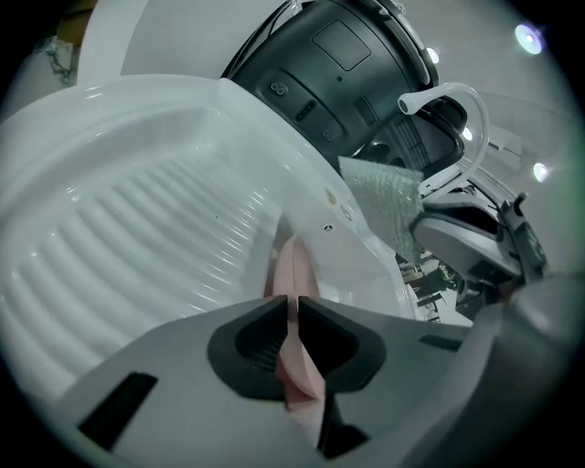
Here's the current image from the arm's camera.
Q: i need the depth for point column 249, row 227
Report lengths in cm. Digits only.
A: 15.7
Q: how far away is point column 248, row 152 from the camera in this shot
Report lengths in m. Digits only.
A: 0.186
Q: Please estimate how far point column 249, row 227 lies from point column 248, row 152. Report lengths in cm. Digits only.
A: 11.9
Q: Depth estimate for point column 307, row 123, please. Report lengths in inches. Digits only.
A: 16.1
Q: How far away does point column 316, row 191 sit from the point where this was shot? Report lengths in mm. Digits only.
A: 239
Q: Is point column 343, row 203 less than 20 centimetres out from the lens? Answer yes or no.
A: no
